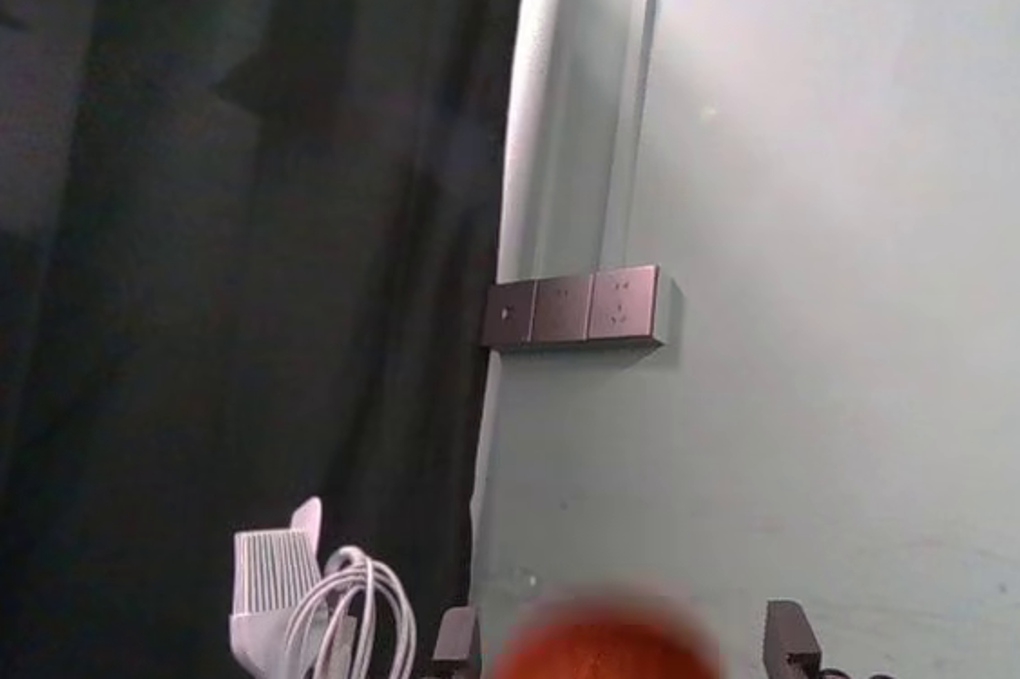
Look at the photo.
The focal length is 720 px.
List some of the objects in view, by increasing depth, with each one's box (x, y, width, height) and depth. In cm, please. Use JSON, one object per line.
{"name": "gray power outlet", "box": [589, 266, 80, 78], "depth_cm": 83.7}
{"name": "gray power outlet", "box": [531, 275, 61, 69], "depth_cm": 89.3}

